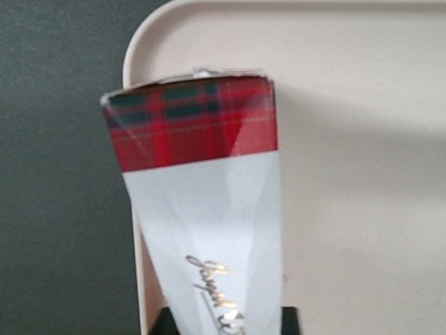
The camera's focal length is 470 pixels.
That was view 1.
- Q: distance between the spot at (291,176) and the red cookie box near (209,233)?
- I'd say 0.108 m.
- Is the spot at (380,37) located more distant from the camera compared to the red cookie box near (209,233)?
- yes
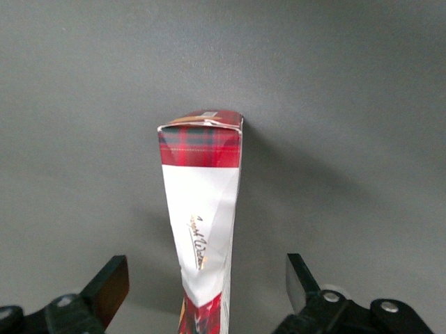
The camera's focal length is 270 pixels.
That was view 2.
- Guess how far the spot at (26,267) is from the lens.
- Roughly 0.291 m.
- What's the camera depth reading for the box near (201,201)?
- Around 0.131 m.
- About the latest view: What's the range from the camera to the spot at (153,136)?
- About 0.242 m.
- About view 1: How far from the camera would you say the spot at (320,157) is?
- Its depth is about 0.209 m.
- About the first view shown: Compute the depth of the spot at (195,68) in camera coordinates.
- Approximately 0.204 m.
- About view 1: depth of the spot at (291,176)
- About 0.211 m.
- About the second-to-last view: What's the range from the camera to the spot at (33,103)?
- The spot at (33,103) sits about 0.213 m away.
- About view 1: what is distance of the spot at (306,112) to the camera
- I'd say 0.206 m.
